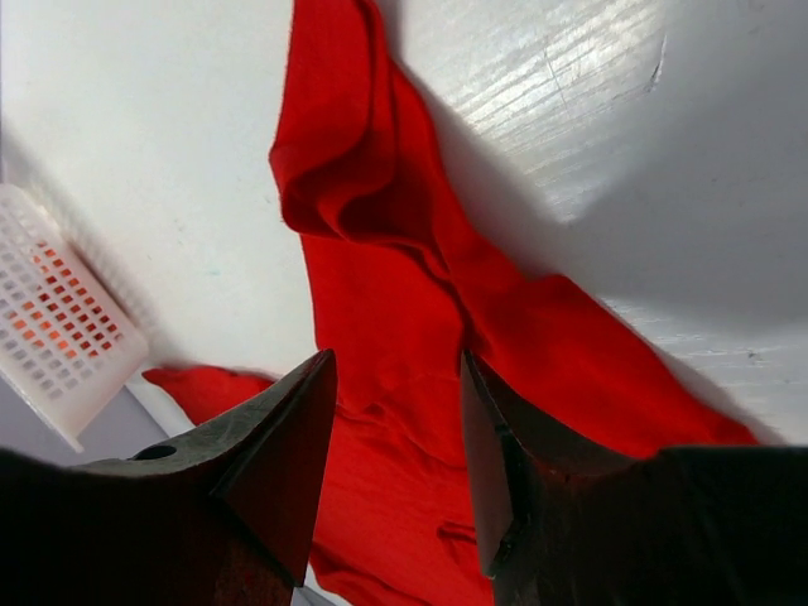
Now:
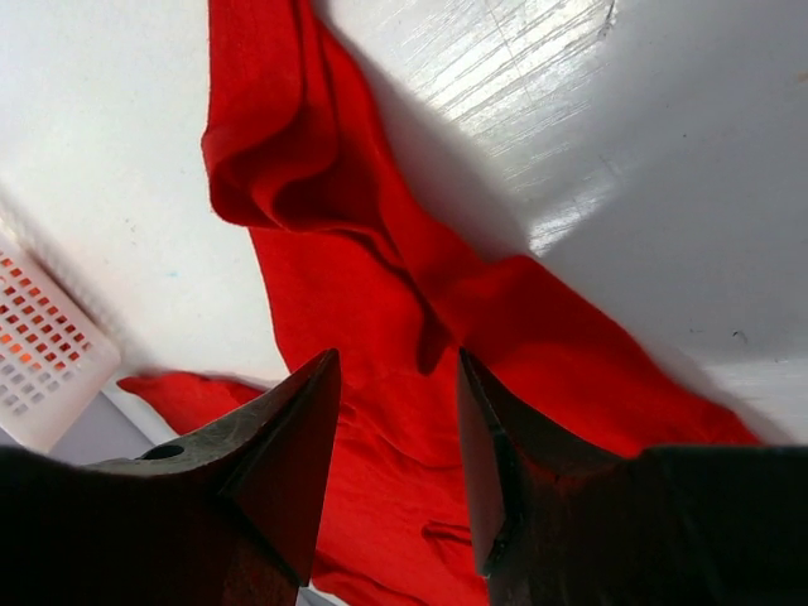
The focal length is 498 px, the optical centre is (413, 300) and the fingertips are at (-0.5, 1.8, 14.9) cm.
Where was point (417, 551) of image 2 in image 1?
[429, 551]
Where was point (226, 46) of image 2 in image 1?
[302, 73]
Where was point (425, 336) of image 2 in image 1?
[463, 343]
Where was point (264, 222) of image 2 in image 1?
[325, 233]
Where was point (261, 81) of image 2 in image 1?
[331, 106]
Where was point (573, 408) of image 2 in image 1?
[597, 417]
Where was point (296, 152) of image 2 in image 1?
[358, 170]
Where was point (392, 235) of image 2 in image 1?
[441, 250]
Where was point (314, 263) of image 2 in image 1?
[363, 270]
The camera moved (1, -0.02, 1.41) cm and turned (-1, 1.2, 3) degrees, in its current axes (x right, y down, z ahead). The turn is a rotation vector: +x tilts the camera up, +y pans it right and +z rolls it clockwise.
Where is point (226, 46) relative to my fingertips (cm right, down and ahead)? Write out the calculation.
Match in image 1: (302, 73)
Lens distortion: small
Without the rotation = (302, 73) rotated by (1, -1.2, -3) degrees = (278, 68)
Shift in x = 278 - 226 = 52 px
Pixels from centre = 278 - 413 = -135 px
Depth = (focal length × move right - pixels from centre × move ahead) / shift = (498 × 1 - (-135) × 1.41) / 52 = (498 - (-190.35)) / 52 = 688.35 / 52 = 13.2 cm
Right of the camera = (x - centre x) × depth / focal length = (226 - 413) × 13.2 / 498 = -5.0 cm
Down from the camera = (y - centre y) × depth / focal length = (46 - 300) × 13.2 / 498 = -6.7 cm
Offset = (right, down, depth) - fingertips = (-5.0, -6.7, 13.2) - (-0.5, 1.8, 14.9) = (-4.5, -8.5, -1.7) cm
If I closed now, would that point be between the fingertips? no
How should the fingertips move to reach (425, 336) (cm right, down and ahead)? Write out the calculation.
Match in image 1: (463, 343)
Lens distortion: small
Without the rotation = (463, 343) rotated by (1, -1.2, -3) degrees = (454, 332)
Shift in x = 454 - 425 = 29 px
Pixels from centre = 454 - 413 = 41 px
Depth = (focal length × move right - pixels from centre × move ahead) / shift = (498 × 1 - 41 × 1.41) / 29 = (498 - 57.81) / 29 = 440.19 / 29 = 15.2 cm
Right of the camera = (x - centre x) × depth / focal length = (425 - 413) × 15.2 / 498 = 0.4 cm
Down from the camera = (y - centre y) × depth / focal length = (336 - 300) × 15.2 / 498 = 1.1 cm
Offset = (right, down, depth) - fingertips = (0.4, 1.1, 15.2) - (-0.5, 1.8, 14.9) = (0.9, -0.7, 0.3) cm
If I closed now, would that point be between the fingertips? maybe
